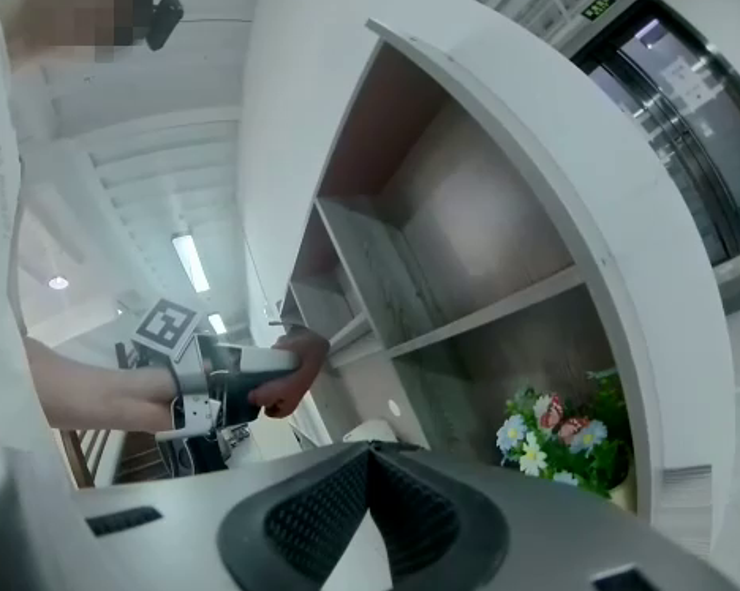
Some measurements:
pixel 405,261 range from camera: 0.408 m.
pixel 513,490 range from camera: 0.052 m.
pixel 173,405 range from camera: 0.190 m.
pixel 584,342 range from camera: 0.220 m.
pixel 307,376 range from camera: 0.283 m.
